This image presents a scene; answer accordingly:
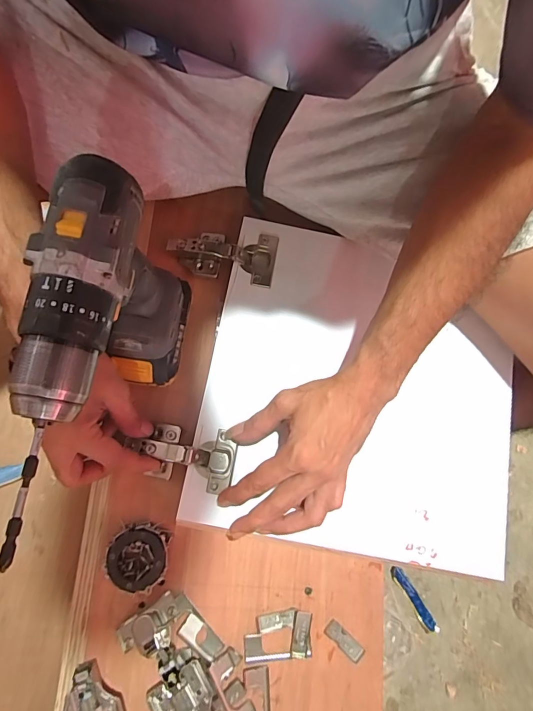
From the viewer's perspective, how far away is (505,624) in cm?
74.2

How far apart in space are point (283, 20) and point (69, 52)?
0.209 m

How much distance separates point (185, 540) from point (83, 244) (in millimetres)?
298

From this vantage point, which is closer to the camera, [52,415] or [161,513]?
[52,415]

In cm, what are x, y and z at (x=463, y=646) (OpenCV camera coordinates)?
(35.7, 52.7, 72.4)

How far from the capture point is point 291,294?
1.460 ft

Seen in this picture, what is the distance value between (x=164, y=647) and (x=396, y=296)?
37.5cm

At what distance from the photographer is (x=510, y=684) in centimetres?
72.0

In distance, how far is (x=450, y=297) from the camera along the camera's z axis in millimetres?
331

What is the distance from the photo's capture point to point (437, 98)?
35.8 cm

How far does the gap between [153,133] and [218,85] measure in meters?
0.083

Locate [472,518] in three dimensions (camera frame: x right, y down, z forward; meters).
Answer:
(0.207, 0.164, 0.401)

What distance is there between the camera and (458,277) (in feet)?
1.068

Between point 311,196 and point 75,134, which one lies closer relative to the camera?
point 75,134

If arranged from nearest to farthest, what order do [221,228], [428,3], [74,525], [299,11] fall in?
[428,3], [299,11], [221,228], [74,525]

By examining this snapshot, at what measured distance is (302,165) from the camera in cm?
38.9

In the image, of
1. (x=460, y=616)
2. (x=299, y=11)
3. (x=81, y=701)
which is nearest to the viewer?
(x=299, y=11)

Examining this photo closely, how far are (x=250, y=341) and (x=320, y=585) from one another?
25.6 cm

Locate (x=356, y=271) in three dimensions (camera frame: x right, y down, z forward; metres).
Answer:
(0.101, -0.094, 0.448)

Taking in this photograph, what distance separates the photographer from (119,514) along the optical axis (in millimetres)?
396

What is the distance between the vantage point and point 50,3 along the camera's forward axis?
1.043 feet

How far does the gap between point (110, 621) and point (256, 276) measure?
0.369 meters

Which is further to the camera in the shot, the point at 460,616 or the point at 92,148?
the point at 460,616
